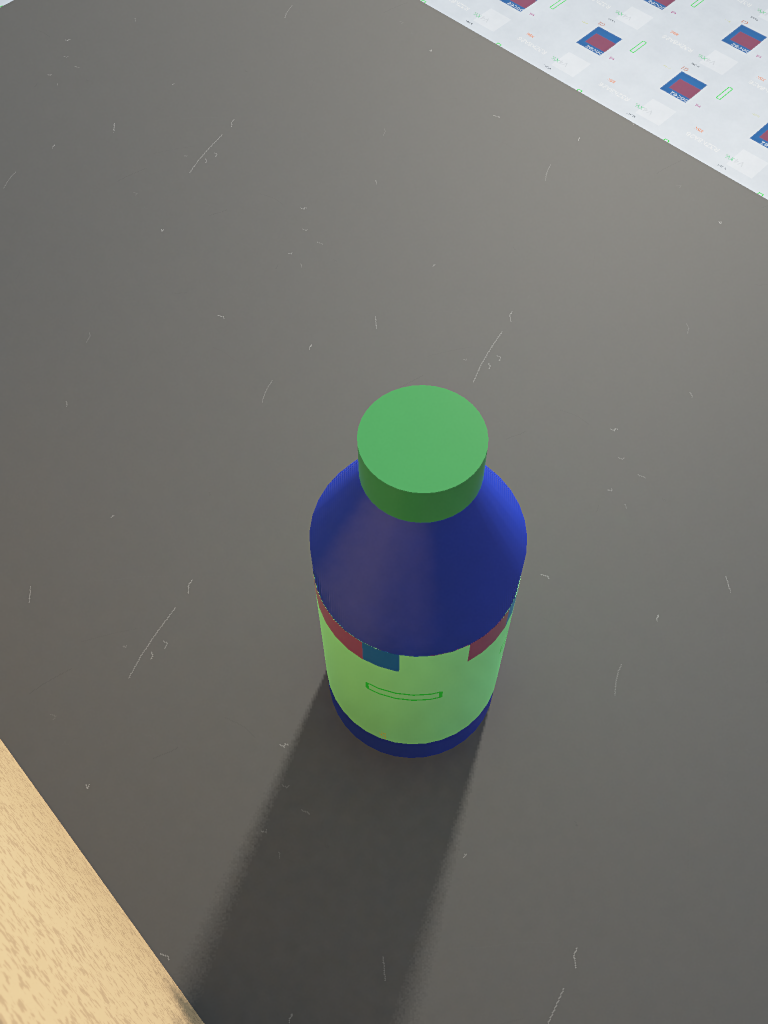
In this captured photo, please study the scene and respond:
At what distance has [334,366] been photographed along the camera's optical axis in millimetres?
432

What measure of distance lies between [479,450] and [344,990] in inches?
7.04

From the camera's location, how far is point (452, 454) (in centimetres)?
23.2

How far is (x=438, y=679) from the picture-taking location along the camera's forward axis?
0.286 metres

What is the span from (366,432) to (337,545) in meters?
0.036

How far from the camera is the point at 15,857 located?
0.195 m

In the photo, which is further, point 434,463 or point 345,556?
point 345,556

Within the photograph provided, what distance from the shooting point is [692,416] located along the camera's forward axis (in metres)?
0.418

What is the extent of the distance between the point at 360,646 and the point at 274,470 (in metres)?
0.144

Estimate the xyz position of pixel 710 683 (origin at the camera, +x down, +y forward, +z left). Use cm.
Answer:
(6.0, 35.9, -11.4)

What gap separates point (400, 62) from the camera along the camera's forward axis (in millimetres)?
534

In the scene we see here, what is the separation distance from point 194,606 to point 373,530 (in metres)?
0.147

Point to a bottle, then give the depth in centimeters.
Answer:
(416, 574), 24.9 centimeters

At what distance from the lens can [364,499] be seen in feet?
0.814

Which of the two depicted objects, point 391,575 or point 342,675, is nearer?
point 391,575

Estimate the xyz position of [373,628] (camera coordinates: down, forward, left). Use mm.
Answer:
(30, 262, 3)

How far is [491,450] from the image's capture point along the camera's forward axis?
41.0 centimetres
